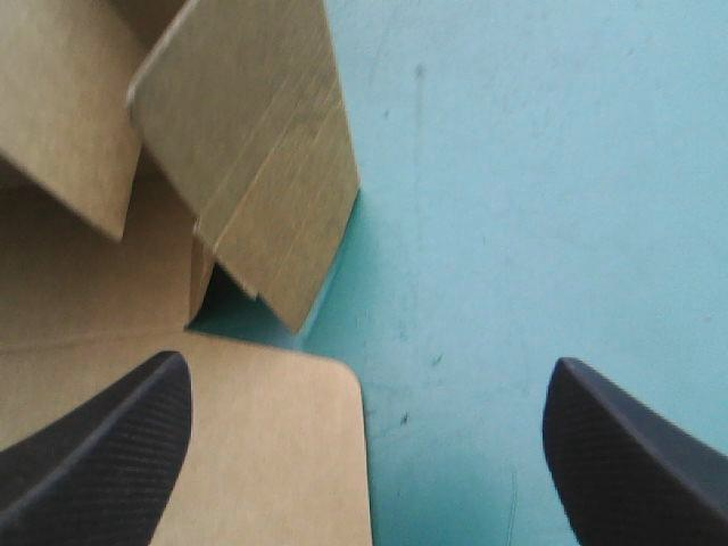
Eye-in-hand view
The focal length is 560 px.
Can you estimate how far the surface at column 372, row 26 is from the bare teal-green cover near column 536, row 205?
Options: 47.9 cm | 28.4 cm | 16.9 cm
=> 16.9 cm
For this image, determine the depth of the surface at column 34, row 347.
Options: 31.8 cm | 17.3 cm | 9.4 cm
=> 31.8 cm
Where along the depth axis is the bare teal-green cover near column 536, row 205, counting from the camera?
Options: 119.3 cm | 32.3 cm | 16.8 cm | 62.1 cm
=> 32.3 cm
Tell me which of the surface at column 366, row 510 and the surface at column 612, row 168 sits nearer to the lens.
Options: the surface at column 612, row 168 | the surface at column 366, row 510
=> the surface at column 366, row 510
